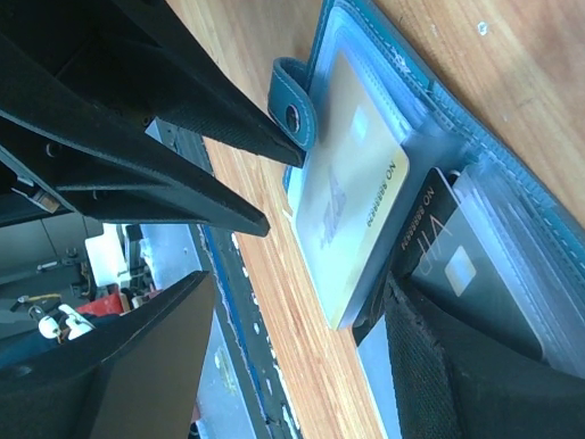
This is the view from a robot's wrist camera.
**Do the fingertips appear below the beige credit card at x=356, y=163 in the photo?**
Yes.

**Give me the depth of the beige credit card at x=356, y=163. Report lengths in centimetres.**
Around 15.1 cm.

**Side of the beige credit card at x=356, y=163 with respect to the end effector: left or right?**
Right.

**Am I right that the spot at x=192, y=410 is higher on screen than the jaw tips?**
No.

